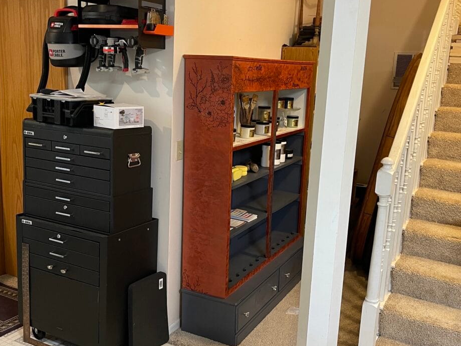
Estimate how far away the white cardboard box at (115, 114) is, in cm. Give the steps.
Edge pixels: (93, 116), (144, 116)
True size: about 25.9 cm
Apparent size = 144 - 93 = 51 px
Focal length: about 510 px
Distance from the camera = focal length * true size / apparent size = 510 * 25.9 / 51 = 259.0 cm
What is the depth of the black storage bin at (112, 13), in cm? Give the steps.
Edge pixels: (80, 14), (137, 14)
True size: about 29.6 cm
Apparent size = 137 - 80 = 57 px
Distance from the camera = focal length * true size / apparent size = 510 * 29.6 / 57 = 264.8 cm
